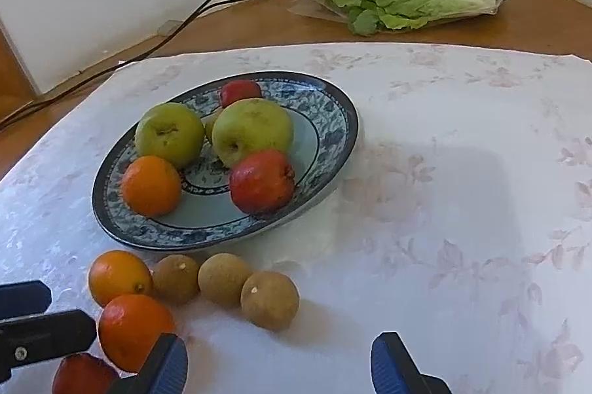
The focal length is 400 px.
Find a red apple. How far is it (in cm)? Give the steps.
Pixel: (241, 88)
Endpoints: (220, 96), (259, 85)
Apparent span = √((259 - 220)² + (96 - 85)²) = 41 px
True span ≈ 2.8 cm
Depth = focal length × true span / apparent span = 400 × 2.8 / 41 = 27.3 cm
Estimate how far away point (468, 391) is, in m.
0.14
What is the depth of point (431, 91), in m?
0.27
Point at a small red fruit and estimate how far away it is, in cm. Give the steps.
Pixel: (264, 180)
Endpoints: (229, 187), (294, 176)
Apparent span = √((294 - 229)² + (187 - 176)²) = 66 px
True span ≈ 3.3 cm
Depth = focal length × true span / apparent span = 400 × 3.3 / 66 = 20.0 cm
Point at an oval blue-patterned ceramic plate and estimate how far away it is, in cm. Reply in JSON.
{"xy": [205, 218], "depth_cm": 22.2}
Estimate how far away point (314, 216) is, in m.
0.21
